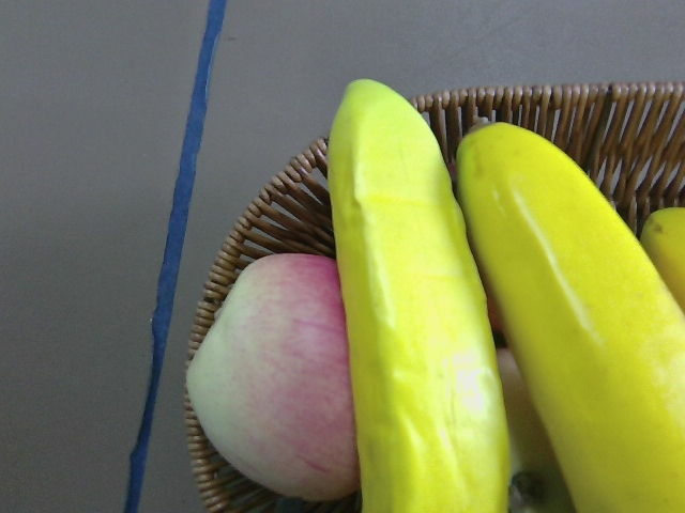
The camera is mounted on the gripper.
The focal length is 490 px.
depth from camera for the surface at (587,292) 11.3 cm
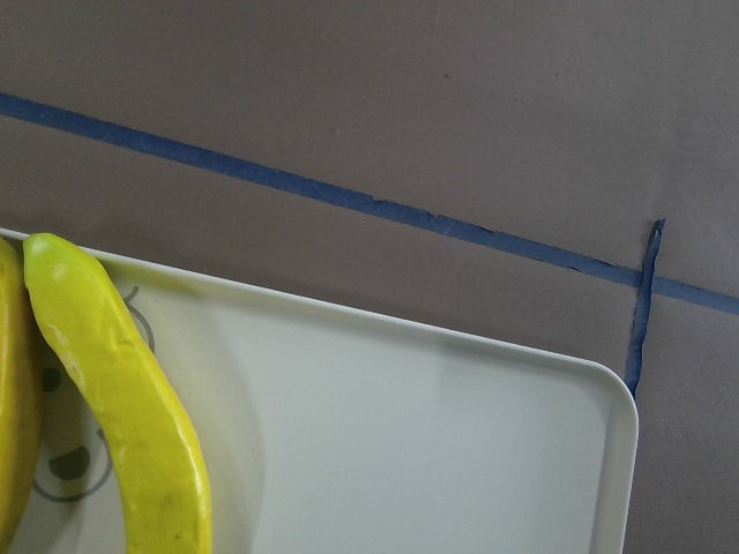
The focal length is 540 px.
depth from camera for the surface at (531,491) 28.4 cm
